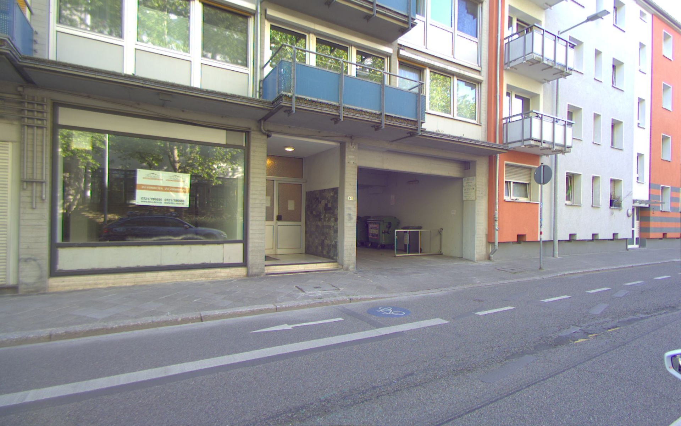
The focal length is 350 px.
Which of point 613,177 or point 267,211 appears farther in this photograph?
point 613,177

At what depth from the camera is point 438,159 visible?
12.0m

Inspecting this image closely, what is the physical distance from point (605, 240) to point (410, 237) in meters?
10.3

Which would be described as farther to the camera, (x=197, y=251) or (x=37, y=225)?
(x=197, y=251)

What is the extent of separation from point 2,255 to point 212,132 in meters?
4.27

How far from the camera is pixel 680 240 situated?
2176cm

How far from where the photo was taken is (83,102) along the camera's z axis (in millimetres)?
6696

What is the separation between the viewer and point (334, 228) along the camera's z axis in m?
9.77

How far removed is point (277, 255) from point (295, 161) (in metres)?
3.06

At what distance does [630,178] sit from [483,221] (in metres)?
11.5

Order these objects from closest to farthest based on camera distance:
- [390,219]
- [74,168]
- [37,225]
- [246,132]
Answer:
1. [37,225]
2. [246,132]
3. [74,168]
4. [390,219]

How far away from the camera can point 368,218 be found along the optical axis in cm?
1590

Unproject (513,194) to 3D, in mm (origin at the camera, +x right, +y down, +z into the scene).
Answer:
(6589, -783, 13512)

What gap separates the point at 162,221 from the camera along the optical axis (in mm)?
19737

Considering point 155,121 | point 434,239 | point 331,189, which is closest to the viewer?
point 155,121

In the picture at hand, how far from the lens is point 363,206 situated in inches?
721

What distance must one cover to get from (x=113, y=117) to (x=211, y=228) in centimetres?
546

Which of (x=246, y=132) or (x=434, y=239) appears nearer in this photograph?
(x=246, y=132)

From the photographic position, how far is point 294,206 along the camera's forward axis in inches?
454

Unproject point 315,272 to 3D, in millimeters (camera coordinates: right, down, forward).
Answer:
(-685, 1355, 8730)

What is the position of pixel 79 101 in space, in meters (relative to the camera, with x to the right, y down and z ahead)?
(-5.02, -2.08, 6.66)

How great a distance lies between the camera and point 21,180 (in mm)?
6123

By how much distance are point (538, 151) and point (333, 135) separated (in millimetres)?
8712
